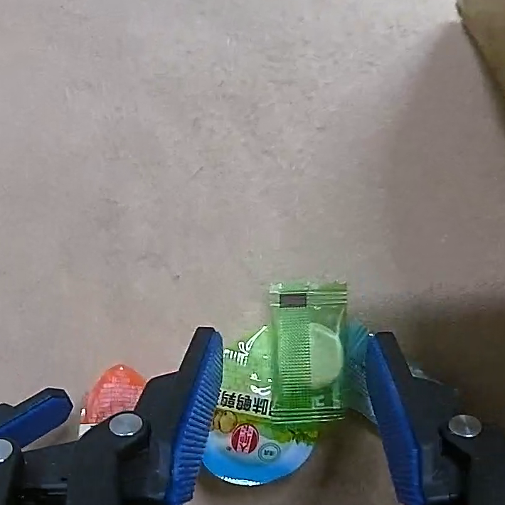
Input: Report the longest visible dimension of the thin green packet seen at <308, 313>.
Output: about 44 mm
Input: Is the thin green packet seen at <308, 313>'s width under 9 mm? Answer yes or no.
Output: no
